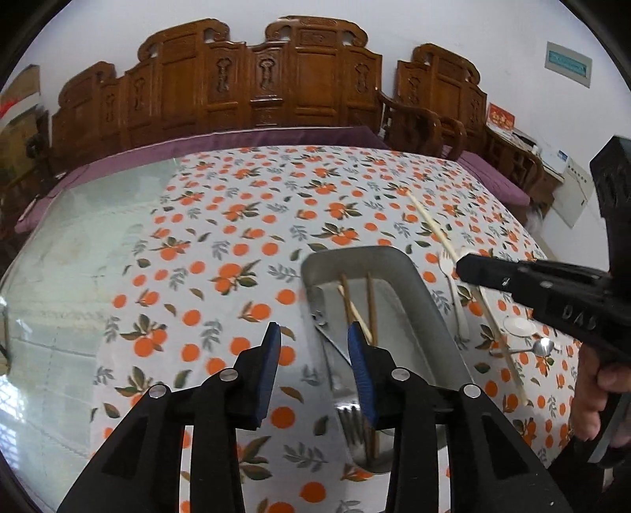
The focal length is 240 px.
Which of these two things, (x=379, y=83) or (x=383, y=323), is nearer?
(x=383, y=323)

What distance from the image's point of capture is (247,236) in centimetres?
33.5

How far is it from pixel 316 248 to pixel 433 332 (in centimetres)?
18.4

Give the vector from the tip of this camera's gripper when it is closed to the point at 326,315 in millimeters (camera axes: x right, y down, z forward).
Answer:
(13, 16, 129)

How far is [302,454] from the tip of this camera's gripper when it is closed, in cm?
13.0

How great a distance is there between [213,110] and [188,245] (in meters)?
1.045

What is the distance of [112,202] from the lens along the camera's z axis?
390 mm

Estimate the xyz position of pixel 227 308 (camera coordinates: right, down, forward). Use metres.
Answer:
(-0.097, 0.045, 0.255)

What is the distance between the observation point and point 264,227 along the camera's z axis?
35.2cm

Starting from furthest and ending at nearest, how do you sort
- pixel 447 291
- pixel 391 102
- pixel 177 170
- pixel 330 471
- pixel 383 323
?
pixel 391 102 > pixel 177 170 > pixel 447 291 > pixel 383 323 > pixel 330 471

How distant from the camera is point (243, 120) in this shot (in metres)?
1.015

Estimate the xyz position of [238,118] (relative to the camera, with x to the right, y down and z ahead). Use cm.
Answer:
(-38.2, -74.8, 100.6)

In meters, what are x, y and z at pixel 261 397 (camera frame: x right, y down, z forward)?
(-0.019, 0.045, 0.074)

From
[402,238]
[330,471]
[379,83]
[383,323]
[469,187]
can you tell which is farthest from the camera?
[379,83]

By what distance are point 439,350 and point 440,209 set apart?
331mm

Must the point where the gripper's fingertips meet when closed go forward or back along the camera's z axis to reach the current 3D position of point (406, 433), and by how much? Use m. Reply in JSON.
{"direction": "back", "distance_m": 0.077}

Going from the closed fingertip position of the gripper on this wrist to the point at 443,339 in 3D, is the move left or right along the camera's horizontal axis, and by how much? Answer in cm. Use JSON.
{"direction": "right", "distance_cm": 12.3}

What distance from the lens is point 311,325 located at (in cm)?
25.2

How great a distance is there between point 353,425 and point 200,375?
15.1 cm

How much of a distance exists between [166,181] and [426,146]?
815mm

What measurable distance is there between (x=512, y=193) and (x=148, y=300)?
4.522ft

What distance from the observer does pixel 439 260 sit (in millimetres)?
333

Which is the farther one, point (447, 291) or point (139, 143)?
point (139, 143)

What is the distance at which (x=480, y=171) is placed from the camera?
917mm

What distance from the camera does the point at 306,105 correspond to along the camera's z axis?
3.370 feet

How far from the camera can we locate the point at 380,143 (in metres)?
0.988
